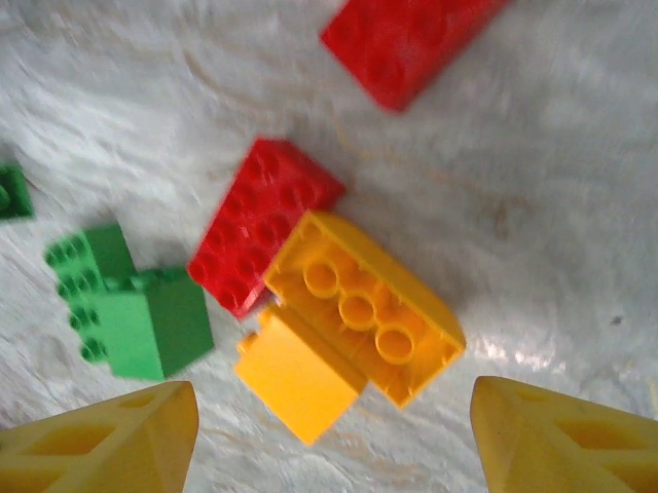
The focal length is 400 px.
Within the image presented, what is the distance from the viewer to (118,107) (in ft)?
0.599

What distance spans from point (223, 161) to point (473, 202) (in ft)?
0.326

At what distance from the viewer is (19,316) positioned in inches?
9.90

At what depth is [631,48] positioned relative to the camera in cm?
10.6

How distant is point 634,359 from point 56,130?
0.263 metres

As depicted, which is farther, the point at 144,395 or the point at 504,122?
the point at 504,122

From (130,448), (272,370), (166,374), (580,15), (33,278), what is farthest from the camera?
(33,278)

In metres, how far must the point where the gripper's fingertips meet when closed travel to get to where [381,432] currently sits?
0.082

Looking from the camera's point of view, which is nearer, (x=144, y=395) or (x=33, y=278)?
(x=144, y=395)

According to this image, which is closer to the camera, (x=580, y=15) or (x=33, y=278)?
(x=580, y=15)

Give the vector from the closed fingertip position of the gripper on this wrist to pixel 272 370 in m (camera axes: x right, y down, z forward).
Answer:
(-0.021, 0.007, 0.044)

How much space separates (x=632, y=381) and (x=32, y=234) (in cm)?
28.8

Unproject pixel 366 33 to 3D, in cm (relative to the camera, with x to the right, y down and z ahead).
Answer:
(1.0, -6.1, 11.4)

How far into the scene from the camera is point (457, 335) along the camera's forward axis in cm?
12.0

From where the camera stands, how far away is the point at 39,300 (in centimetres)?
23.9

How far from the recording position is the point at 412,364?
130 millimetres

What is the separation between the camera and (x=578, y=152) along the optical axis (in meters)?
0.115

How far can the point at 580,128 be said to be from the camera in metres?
0.114

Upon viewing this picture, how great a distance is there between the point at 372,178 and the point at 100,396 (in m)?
0.210

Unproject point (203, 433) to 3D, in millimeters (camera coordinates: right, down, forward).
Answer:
(-65, 96, 205)

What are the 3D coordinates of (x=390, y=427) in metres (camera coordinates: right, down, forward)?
(0.024, 0.072, 0.160)

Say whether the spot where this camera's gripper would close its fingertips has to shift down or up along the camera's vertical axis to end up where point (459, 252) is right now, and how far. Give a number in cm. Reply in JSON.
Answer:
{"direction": "up", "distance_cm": 3.4}

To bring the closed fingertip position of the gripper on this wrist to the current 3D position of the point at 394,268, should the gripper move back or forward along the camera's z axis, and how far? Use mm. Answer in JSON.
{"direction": "forward", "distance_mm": 40}

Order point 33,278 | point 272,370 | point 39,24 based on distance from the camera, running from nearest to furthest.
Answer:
1. point 272,370
2. point 39,24
3. point 33,278

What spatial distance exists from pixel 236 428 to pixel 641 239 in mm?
181

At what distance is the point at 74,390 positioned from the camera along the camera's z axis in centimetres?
24.4

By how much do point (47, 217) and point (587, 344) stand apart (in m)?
0.259
